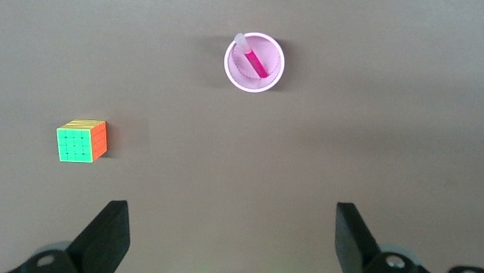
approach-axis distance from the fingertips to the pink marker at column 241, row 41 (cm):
37
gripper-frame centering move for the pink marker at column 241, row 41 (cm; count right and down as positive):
[-1, -10]
